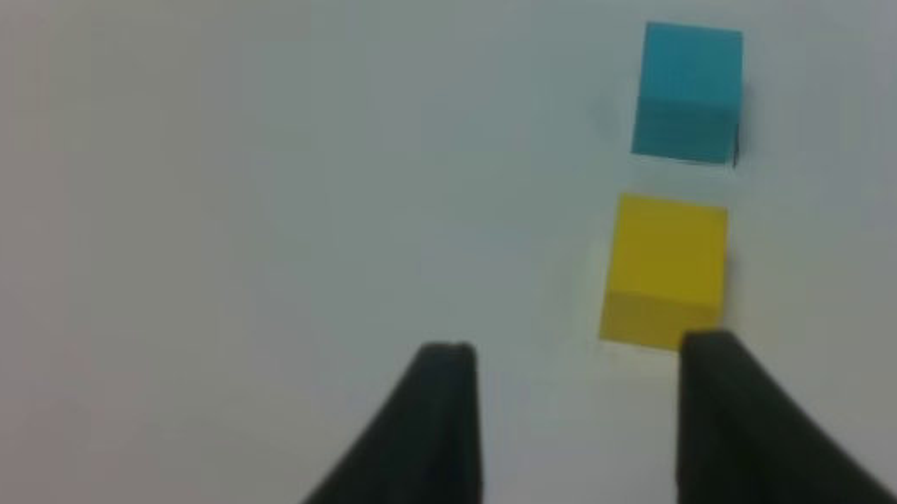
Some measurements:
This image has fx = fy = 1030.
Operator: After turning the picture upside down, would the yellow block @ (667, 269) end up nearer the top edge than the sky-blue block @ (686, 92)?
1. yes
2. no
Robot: 1
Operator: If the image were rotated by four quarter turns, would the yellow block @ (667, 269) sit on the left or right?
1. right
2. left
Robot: 1
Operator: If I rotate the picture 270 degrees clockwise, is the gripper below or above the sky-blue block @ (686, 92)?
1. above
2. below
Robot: 2
